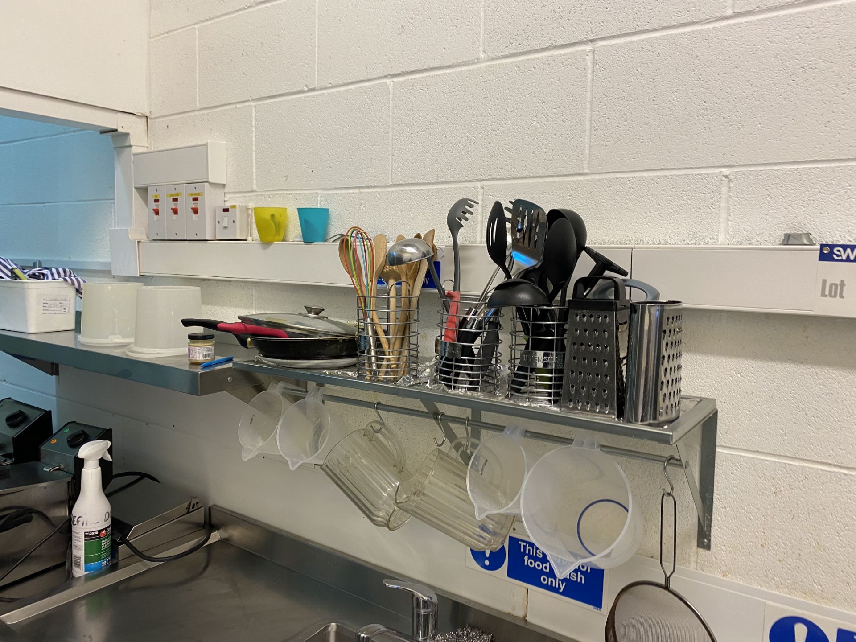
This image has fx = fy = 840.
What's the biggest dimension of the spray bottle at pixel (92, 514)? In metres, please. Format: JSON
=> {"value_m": 0.28}
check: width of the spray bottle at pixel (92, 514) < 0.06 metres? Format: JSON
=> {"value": false}
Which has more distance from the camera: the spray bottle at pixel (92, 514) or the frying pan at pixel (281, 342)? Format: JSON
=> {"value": "spray bottle"}
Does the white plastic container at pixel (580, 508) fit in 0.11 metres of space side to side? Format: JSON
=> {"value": false}
